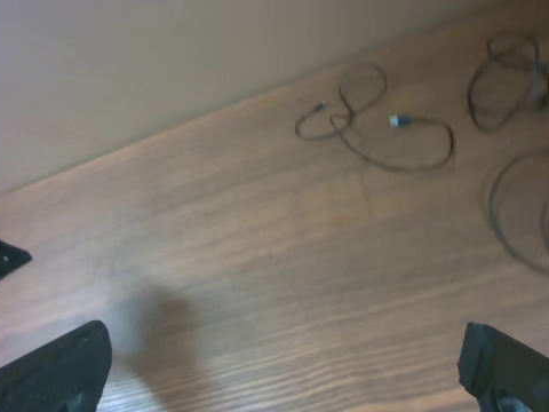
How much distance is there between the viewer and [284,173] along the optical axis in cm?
63.3

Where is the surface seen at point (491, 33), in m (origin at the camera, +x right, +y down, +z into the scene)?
(0.397, -0.315, 0.653)

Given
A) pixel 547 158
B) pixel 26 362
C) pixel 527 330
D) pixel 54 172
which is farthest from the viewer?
pixel 54 172

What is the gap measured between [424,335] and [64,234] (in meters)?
0.673

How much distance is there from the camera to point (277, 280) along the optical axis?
1.713 ft

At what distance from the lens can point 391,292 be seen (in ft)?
1.504

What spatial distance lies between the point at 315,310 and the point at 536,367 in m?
0.425

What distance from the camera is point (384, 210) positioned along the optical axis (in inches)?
20.73

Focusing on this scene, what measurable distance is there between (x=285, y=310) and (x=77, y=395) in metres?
0.426

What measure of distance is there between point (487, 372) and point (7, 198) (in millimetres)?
1048

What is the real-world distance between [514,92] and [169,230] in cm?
60.6

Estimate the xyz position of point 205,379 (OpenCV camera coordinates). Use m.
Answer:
(-0.088, 0.222, 0.479)

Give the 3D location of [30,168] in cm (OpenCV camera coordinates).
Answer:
(-55.7, -8.5, 86.8)

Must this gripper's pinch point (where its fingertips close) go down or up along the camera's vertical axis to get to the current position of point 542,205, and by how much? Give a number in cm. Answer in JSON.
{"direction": "up", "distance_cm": 3.5}

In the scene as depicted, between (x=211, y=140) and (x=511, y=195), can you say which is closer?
(x=511, y=195)

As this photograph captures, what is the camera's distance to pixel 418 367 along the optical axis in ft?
1.319

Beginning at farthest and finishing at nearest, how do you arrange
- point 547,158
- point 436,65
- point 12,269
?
point 436,65, point 547,158, point 12,269

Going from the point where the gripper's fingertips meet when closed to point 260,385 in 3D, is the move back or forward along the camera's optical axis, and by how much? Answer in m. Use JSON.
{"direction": "forward", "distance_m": 0.356}

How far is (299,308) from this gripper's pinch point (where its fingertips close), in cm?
40.8

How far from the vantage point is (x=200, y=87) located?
2.514ft

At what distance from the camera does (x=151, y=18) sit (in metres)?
0.647

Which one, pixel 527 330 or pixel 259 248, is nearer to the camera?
pixel 527 330

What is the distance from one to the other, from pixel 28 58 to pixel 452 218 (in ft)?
2.474

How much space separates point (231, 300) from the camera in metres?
0.531

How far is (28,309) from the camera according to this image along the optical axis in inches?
25.94

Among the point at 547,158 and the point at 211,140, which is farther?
the point at 211,140

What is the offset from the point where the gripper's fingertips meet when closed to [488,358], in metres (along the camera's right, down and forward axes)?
(0.045, 0.001, -0.012)
